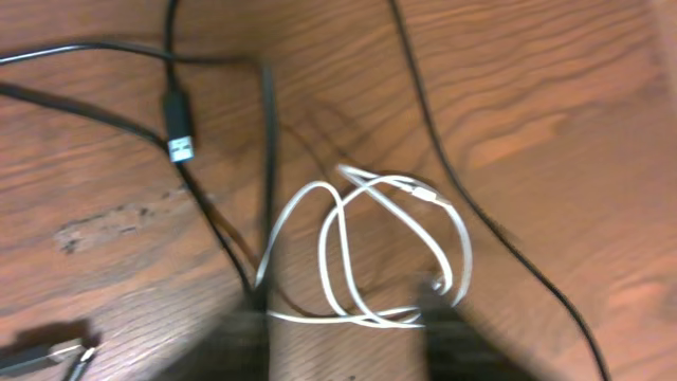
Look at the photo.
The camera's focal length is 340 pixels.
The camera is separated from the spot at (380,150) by 24 cm.
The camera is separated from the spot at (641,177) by 34 cm.
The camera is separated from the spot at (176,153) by 19 cm.
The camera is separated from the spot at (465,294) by 26 cm.
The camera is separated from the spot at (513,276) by 28 cm.
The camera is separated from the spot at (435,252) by 25 cm.
